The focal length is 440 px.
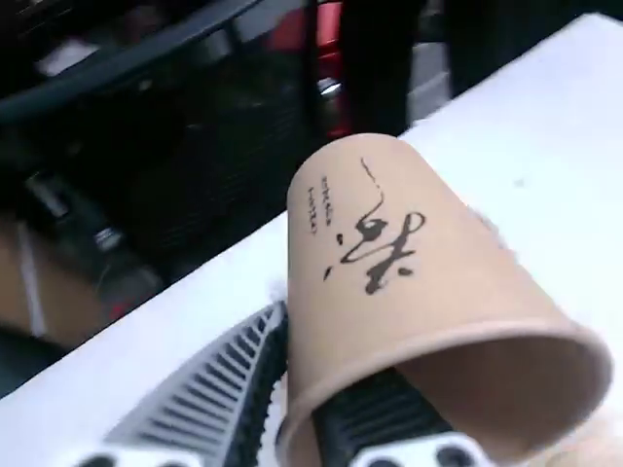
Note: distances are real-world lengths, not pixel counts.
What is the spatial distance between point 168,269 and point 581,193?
2.140 ft

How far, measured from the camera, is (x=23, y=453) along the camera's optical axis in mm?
424

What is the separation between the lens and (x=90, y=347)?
0.48 metres

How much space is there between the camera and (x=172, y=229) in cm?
77.7

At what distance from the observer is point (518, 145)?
502 mm

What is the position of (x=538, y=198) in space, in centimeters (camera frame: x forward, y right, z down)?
(45.3, 23.3, -3.7)

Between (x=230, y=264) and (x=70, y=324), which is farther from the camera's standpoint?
(x=70, y=324)

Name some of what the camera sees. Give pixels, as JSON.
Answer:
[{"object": "tan paper cup", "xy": [420, 282]}]

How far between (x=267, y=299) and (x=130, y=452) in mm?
391

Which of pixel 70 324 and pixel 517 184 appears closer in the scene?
pixel 517 184

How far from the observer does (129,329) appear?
482 mm

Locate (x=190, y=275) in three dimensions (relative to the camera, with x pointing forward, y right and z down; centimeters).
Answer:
(50.7, -14.0, 4.8)

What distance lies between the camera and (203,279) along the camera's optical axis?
499 mm

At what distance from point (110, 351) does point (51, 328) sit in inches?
29.86

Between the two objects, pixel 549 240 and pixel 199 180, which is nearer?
pixel 549 240

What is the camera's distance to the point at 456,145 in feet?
1.72

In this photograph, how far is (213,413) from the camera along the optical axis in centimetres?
8.6

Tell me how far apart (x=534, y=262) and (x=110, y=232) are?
636mm
